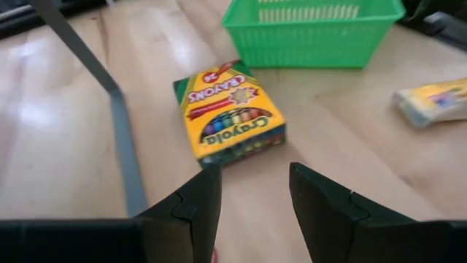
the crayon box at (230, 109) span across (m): 0.071
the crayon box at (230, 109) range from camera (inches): 7.6
